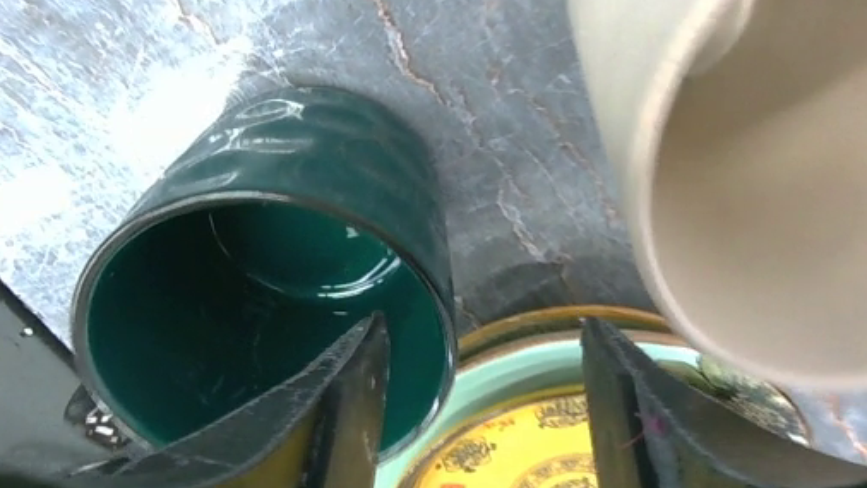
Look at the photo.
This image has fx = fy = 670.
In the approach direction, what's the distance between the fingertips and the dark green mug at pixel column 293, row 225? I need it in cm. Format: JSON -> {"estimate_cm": 7}
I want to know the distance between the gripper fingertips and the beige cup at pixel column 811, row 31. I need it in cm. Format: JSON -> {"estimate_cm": 12}
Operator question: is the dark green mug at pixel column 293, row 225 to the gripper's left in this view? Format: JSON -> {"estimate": true}
